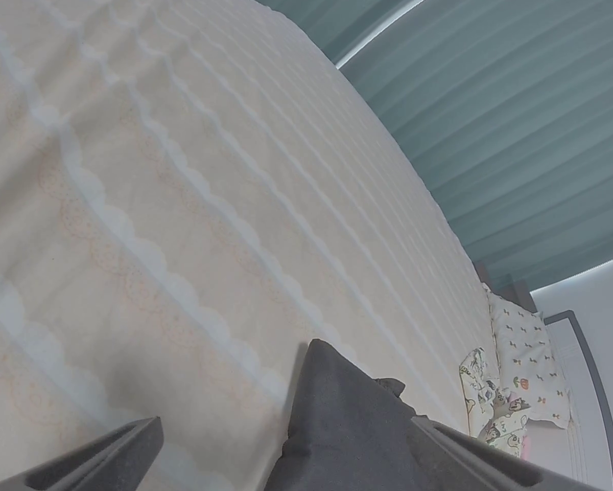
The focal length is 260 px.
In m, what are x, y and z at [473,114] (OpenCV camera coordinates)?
(0.861, -0.703, 1.225)

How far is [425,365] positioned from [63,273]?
0.42m

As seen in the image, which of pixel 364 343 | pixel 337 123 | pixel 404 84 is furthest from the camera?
pixel 404 84

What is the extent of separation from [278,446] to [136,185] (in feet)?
0.65

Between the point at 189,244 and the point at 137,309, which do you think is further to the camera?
the point at 189,244

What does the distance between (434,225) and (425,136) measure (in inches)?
29.17

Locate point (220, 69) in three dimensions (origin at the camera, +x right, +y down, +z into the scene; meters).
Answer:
(-0.108, -0.240, 0.320)

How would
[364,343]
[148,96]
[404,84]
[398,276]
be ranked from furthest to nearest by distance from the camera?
[404,84], [398,276], [364,343], [148,96]

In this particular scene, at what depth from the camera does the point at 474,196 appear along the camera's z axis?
1.42 m

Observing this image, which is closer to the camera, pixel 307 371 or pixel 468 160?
pixel 307 371

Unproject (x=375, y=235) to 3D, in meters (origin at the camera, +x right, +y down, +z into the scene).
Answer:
(0.105, -0.017, 0.408)

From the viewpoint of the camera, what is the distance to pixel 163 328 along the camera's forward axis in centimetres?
12.8

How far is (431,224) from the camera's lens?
83.5cm

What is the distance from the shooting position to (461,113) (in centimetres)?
124.6

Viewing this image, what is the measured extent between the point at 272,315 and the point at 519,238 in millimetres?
1832

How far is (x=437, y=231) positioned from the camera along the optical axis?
2.846 ft

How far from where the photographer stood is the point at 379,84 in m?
1.32

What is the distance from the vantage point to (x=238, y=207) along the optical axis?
0.22m

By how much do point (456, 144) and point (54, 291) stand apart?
1.65m

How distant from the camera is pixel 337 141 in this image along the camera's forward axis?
49.8 centimetres

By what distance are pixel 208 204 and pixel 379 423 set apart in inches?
8.60

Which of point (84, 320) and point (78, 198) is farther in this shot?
point (78, 198)

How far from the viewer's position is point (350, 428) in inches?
6.34
